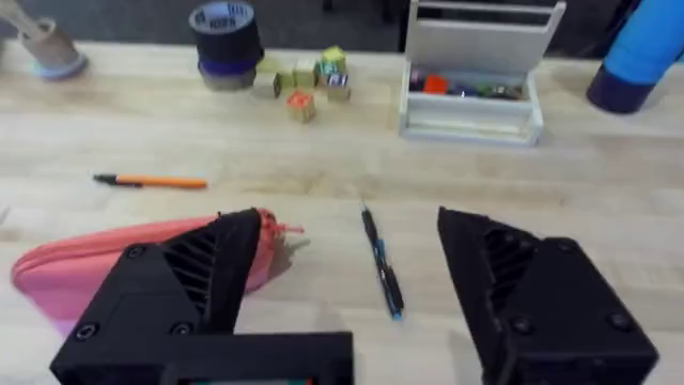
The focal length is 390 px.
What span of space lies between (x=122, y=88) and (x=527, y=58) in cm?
60.9

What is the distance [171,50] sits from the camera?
0.69 meters

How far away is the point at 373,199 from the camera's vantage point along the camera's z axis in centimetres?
47.8

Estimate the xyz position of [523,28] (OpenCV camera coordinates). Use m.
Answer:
(0.222, -0.200, 0.492)

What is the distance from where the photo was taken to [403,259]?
1.401 feet

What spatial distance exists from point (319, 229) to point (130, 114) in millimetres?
354

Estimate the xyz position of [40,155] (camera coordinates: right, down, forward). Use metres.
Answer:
(-0.419, -0.043, 0.534)

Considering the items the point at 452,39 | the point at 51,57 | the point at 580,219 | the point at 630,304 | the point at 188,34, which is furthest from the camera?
the point at 188,34

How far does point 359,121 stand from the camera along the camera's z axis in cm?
56.5

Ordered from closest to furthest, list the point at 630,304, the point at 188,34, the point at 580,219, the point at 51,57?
1. the point at 630,304
2. the point at 580,219
3. the point at 51,57
4. the point at 188,34

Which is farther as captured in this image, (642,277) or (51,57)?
(51,57)

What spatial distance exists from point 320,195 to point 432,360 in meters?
0.22

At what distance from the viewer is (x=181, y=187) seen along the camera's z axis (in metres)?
0.49

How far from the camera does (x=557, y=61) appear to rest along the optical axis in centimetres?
64.7

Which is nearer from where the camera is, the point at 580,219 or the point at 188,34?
the point at 580,219

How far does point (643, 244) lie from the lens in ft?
1.42

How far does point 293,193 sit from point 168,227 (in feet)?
0.53

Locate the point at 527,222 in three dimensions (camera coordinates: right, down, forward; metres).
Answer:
(0.209, 0.041, 0.452)

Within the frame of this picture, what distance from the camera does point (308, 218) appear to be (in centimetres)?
46.2

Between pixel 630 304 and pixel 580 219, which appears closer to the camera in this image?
pixel 630 304

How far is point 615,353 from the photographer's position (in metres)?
0.10

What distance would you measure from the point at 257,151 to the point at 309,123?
3.42 inches

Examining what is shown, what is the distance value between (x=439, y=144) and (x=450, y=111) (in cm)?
5.1
